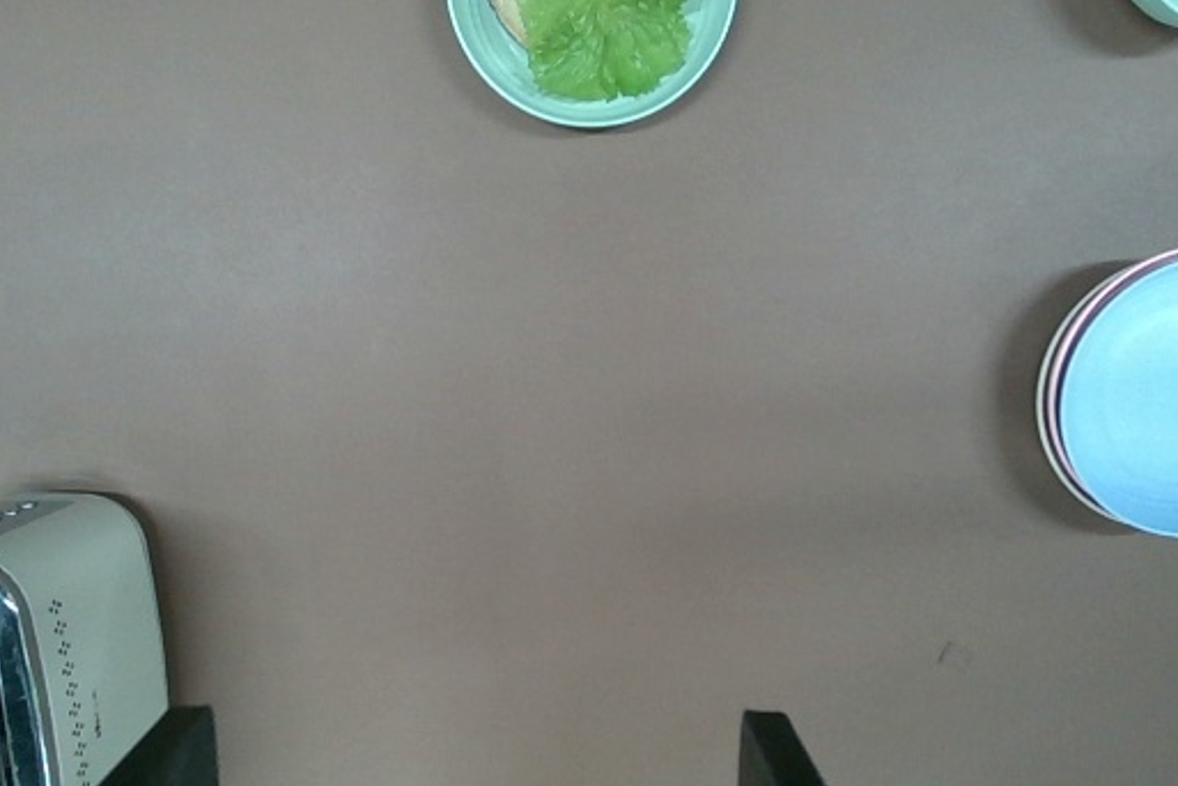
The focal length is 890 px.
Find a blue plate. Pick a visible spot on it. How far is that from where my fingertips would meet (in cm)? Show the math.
Where the fingertips would meet: at (477, 765), depth ≈ 16.4 cm
Blue plate: at (1160, 384), depth ≈ 64.3 cm
Forward = object depth − fingertip depth = 64.3 − 16.4 = 47.9 cm
Right of the fingertips ≈ 46.8 cm
Down from the fingertips ≈ -9.4 cm
Total distance = √(forward² + right² + down²) = √(47.9² + 46.8² + (-9.4)²) = 67.6 cm
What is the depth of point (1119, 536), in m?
0.677
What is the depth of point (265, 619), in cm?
69.2
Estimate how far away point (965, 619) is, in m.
0.687
